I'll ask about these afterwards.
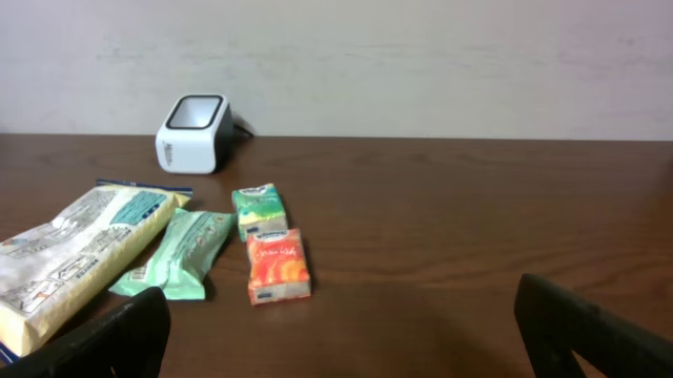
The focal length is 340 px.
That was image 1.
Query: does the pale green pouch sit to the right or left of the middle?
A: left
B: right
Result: A
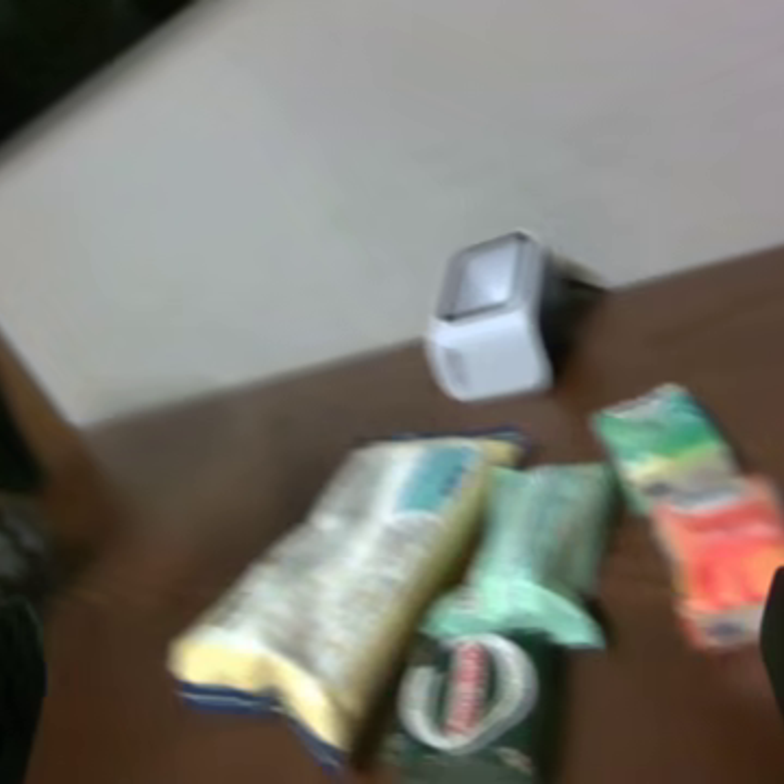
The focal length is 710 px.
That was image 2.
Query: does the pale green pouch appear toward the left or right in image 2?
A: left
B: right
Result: B
